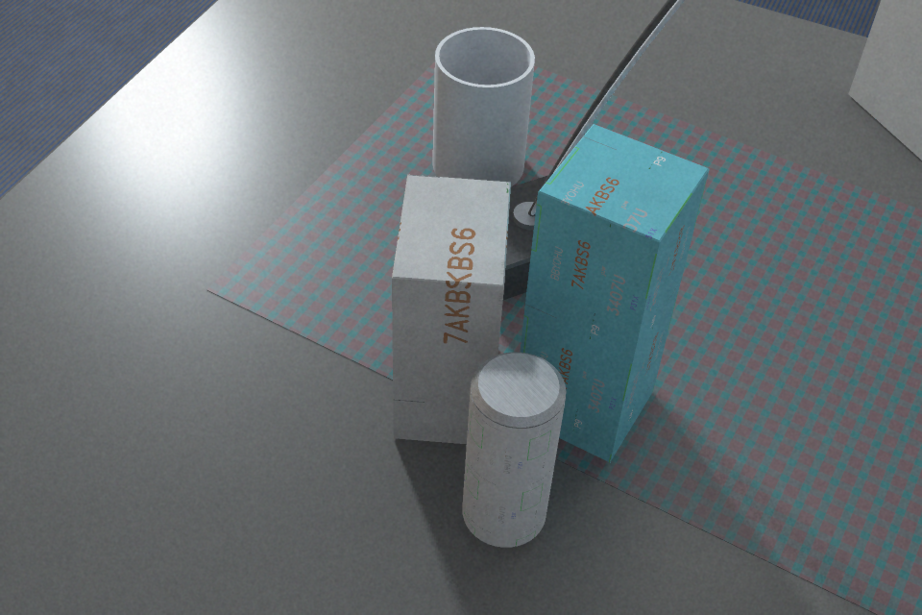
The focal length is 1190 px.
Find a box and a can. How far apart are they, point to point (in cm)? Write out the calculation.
Box: at (446, 301), depth ~ 68.7 cm
Can: at (511, 447), depth ~ 65.6 cm
Offset in the image plane ~ 8.9 cm
Depth offset = 68.7 - 65.6 = 3.1 cm
Total distance = sqrt(offset in the image plane**2 + depth offset**2) = sqrt(8.9**2 + 3.1**2) = 9.4 cm
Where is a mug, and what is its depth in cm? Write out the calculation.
Pixel: (482, 112)
Edges: (434, 100), (529, 109)
Span in the image = sqrt((529 - 434)**2 + (109 - 100)**2) = 95 px
True span ~ 7.3 cm
Depth = focal length * true span / span in the image = 1190 * 7.3 / 95 = 91.4 cm
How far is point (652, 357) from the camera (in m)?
0.765
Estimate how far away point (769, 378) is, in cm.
83.8
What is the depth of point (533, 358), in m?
0.669
